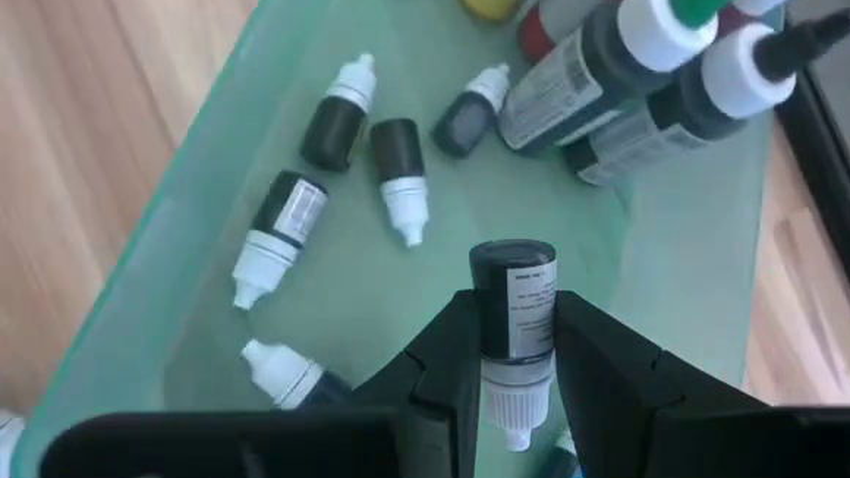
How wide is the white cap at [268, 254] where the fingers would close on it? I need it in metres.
0.014 m

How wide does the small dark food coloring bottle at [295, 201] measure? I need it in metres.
0.017 m

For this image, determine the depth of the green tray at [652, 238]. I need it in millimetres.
226 mm

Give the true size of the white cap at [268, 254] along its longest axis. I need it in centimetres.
2.6 cm

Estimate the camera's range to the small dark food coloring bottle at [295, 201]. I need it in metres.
0.163 m

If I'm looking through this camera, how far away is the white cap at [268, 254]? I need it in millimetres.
159 mm

